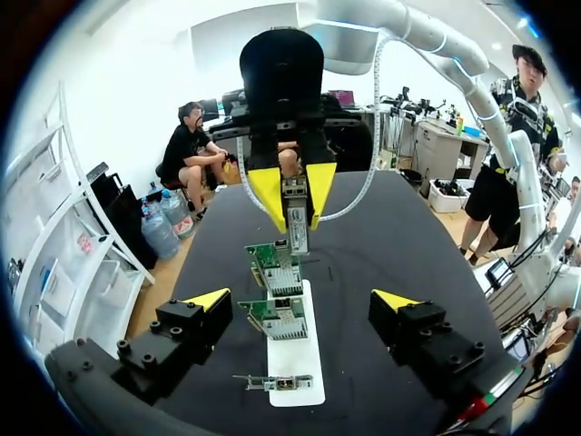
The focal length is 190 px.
The estimated depth of the spot at pixel (x=191, y=193) from the camera is 148.9 cm.
Seen from the camera, the spot at pixel (x=205, y=123) lies at a depth of 228.2 cm.
The spot at pixel (x=263, y=279) appears at a camera distance of 27.1 cm.
